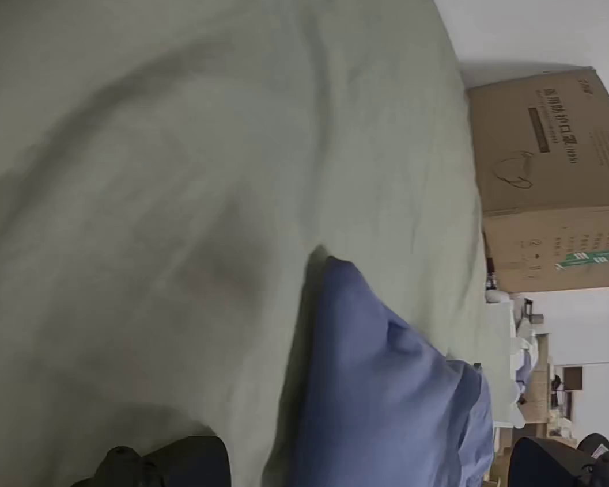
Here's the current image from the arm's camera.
Estimate the real-world distance between the point at (264,190) and the point at (490,88). Tell me briefly. Roughly 119.0 centimetres in a straight line.
please estimate depth for the point at (203,114)
Answer in a sentence. I'd say 12.1 centimetres.
please estimate depth for the point at (325,301)
Tell me briefly. Depth: 15.1 centimetres.
Depth to the point at (572,423), please. Tell me briefly. 181.2 centimetres.
Looking at this photo, is the point at (181,91) farther from the camera than the point at (264,190)? Return a boolean. False
nearer the camera? the point at (490,88) or the point at (503,144)
Answer in a sentence. Pretty sure it's the point at (503,144).
